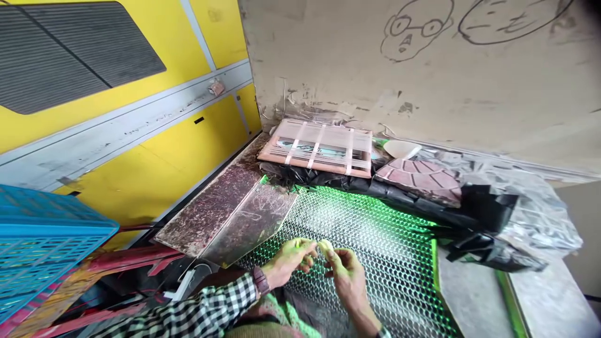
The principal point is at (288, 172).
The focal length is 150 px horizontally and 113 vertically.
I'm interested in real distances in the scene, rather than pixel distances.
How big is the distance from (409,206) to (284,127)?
45.6 centimetres

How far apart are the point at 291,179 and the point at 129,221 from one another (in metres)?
1.189

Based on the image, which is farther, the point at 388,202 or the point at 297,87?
the point at 297,87

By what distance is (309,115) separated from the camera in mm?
505

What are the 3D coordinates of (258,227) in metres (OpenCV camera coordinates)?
(-0.089, 0.219, 0.444)

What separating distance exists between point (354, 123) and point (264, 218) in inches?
19.55

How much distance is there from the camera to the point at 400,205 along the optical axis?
0.383 m

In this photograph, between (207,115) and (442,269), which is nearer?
(442,269)

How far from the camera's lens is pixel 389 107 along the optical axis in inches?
15.78

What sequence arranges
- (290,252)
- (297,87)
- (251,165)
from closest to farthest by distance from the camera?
(290,252) → (297,87) → (251,165)

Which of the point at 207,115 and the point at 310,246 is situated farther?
the point at 207,115

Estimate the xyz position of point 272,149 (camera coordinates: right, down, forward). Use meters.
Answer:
(-0.042, -0.083, 0.415)

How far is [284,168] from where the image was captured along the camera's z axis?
0.421 meters

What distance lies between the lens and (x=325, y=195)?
1.764 feet

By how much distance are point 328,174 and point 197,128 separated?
1045 millimetres

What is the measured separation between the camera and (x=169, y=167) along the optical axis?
1.003 metres

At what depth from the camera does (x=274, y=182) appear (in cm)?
49.3

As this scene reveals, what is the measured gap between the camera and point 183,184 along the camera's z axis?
1.215m

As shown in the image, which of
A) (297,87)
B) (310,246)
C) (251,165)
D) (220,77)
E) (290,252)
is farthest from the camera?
(220,77)

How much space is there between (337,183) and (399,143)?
0.244 metres

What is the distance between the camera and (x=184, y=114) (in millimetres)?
868

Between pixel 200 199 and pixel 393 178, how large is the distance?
0.564 meters

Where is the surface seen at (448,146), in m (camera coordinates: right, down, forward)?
(0.471, -0.099, 0.433)
